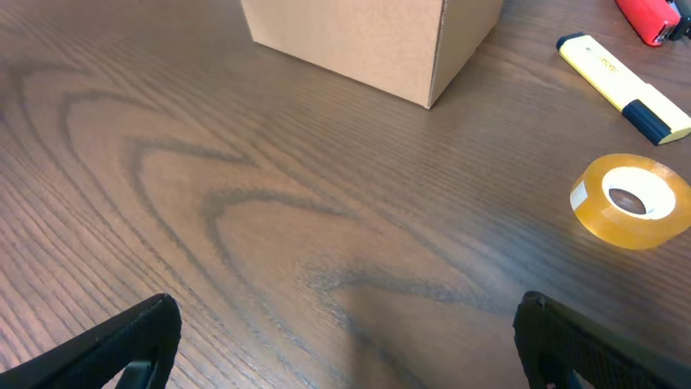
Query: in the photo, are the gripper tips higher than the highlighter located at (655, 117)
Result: No.
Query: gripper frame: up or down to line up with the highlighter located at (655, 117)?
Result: You'd move up.
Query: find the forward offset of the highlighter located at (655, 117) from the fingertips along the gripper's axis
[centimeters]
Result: That'd be 16.0 cm.
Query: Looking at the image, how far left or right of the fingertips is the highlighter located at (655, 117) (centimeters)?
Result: That's 20.7 cm to the right.
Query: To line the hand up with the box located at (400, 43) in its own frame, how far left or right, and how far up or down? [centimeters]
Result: Shift 3.9 cm to the right and 6.5 cm up.
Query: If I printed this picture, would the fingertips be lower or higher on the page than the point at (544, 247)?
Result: In the picture, the fingertips appear lower than the point at (544, 247).
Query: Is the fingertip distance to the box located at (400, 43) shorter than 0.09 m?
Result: No
